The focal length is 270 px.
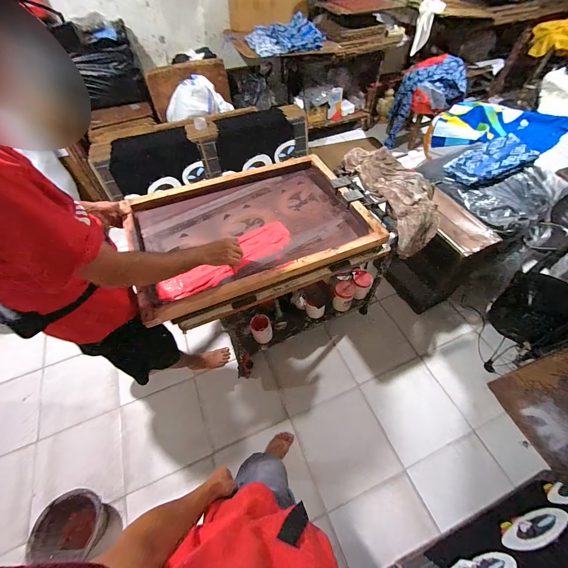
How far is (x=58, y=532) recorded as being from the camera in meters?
1.077

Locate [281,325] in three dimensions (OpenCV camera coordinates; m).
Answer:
(-0.012, 0.222, 1.428)

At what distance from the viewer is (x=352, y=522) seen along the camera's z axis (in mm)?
1186

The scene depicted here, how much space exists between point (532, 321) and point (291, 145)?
1.921 metres

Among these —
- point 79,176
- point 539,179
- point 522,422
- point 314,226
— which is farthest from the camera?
point 79,176

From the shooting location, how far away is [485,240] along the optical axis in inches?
49.48

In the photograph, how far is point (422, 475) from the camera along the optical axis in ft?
3.990

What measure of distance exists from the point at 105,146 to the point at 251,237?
5.300 feet

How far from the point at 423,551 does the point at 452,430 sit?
0.504 m

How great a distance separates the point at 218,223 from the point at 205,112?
4.619 feet

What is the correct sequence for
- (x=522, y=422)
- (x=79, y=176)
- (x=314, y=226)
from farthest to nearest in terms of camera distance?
1. (x=79, y=176)
2. (x=522, y=422)
3. (x=314, y=226)

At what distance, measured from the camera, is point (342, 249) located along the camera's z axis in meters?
0.942

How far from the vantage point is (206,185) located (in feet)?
3.863

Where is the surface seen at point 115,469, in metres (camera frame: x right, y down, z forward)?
(-0.803, 0.884, 1.277)

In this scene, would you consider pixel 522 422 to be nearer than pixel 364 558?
No

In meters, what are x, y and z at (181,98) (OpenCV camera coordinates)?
(-0.787, -1.418, 2.057)

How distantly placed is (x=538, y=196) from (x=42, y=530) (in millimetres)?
2752

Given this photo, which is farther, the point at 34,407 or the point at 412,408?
the point at 34,407

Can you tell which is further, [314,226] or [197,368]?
[197,368]

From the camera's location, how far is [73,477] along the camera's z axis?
1.274 metres

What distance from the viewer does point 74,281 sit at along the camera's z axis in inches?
26.64

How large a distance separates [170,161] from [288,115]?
954mm

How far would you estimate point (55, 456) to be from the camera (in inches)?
52.19
